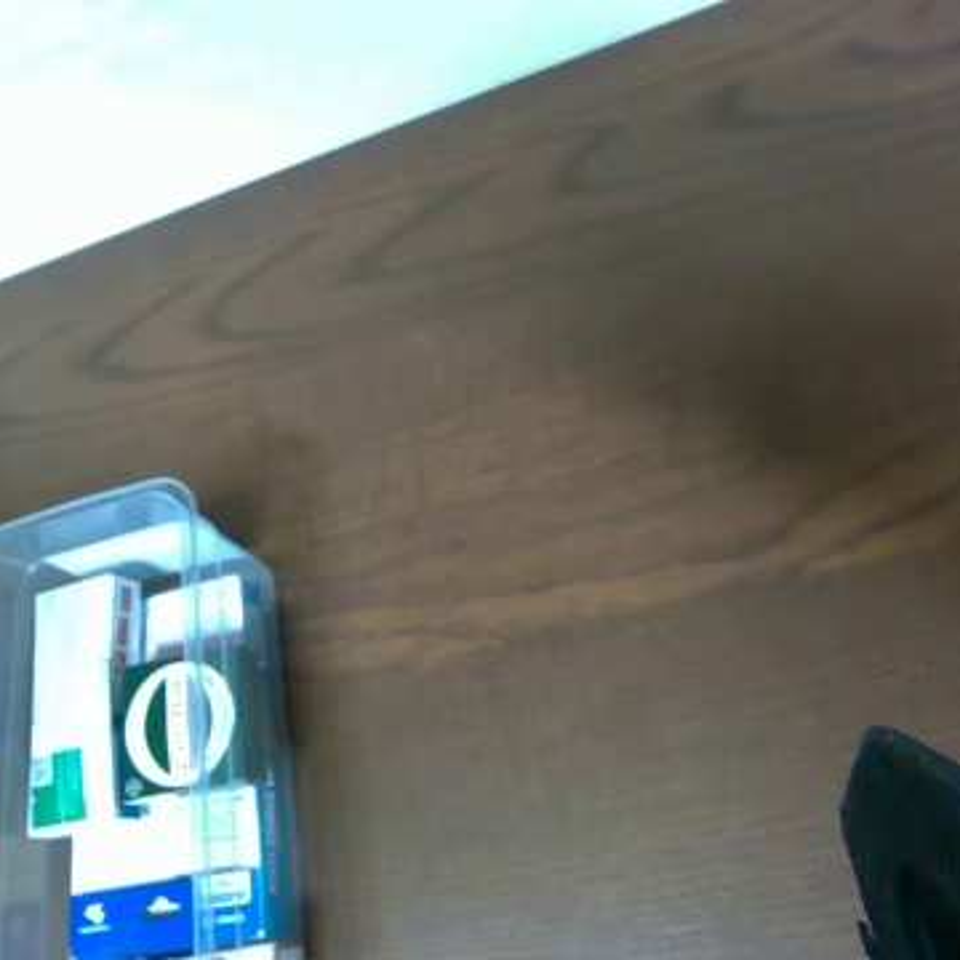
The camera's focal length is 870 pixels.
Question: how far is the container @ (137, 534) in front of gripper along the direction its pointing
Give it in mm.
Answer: approximately 314 mm

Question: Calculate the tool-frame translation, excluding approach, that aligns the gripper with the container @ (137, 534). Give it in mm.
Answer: left by 144 mm, down by 138 mm

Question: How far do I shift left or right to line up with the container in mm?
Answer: left by 144 mm

